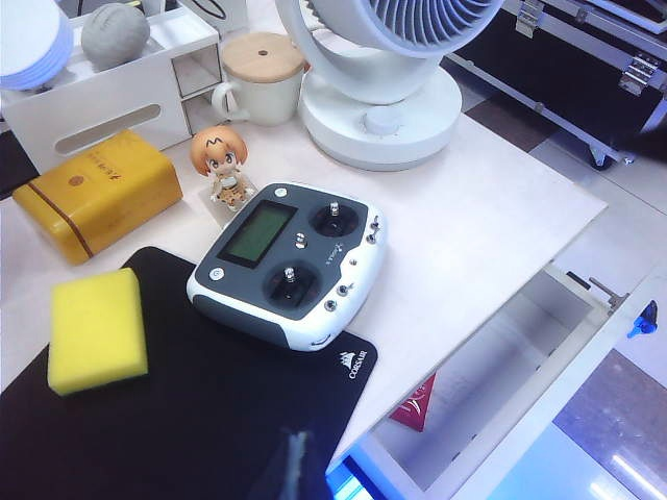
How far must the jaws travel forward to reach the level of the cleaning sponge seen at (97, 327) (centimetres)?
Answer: 25.7
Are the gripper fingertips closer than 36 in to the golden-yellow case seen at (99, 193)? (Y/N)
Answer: Y.
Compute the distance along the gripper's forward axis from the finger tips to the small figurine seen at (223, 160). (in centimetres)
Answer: 39.7
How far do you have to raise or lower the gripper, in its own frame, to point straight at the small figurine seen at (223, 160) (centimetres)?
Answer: 7.2 down
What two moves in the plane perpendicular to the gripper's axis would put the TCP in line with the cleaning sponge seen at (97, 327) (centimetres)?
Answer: 20.2 to the left, 17.4 down
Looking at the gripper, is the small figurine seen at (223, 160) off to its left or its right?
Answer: left
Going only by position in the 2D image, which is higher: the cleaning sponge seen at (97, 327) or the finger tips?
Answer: The cleaning sponge seen at (97, 327).
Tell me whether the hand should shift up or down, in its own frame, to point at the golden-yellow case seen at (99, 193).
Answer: down
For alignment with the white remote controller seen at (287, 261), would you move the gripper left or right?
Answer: left
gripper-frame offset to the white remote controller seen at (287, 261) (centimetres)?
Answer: 4.5 to the left, 13.9 down, 31.0 forward
